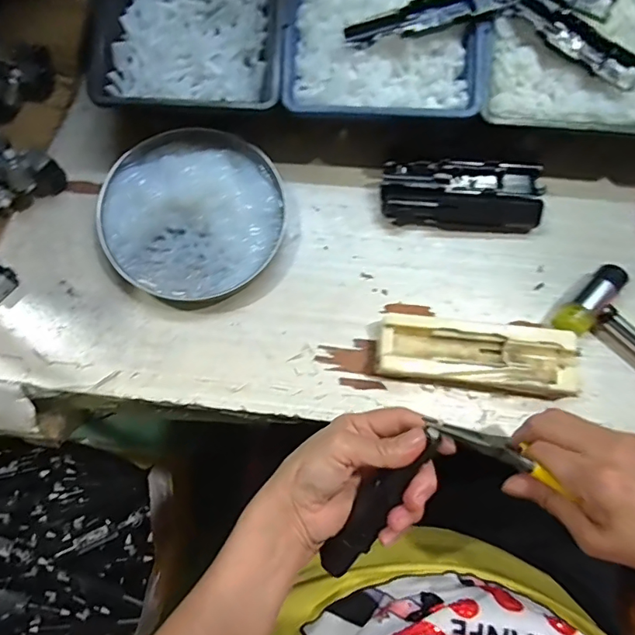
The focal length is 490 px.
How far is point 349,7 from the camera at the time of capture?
1.285 ft

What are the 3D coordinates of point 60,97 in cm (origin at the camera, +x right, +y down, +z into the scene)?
(-22.2, -18.9, 41.1)

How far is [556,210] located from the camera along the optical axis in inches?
16.80

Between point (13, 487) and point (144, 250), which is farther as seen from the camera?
point (13, 487)

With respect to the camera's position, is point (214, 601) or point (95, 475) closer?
point (214, 601)

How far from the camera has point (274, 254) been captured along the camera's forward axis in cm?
38.8

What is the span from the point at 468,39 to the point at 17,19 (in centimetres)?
37.5

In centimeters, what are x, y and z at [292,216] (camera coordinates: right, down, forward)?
(-2.3, -8.0, 40.5)

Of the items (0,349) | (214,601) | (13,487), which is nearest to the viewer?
(214,601)

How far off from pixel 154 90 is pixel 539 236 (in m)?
0.326

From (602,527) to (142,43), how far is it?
0.459m

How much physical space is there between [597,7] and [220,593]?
480 millimetres

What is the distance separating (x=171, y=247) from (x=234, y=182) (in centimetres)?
7.1

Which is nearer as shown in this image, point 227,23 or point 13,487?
point 227,23

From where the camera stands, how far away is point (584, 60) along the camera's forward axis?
15.78 inches

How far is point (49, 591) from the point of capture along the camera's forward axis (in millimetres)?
534

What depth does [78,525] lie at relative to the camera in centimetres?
56.6

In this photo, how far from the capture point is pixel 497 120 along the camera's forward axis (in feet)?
1.300

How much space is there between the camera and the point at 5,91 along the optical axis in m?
0.381

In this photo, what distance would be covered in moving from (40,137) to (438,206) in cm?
33.7

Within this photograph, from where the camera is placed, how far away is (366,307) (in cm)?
39.5

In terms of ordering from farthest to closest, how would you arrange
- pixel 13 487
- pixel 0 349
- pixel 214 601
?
pixel 13 487
pixel 0 349
pixel 214 601

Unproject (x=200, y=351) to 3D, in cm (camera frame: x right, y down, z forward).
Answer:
(-9.2, 2.6, 37.2)
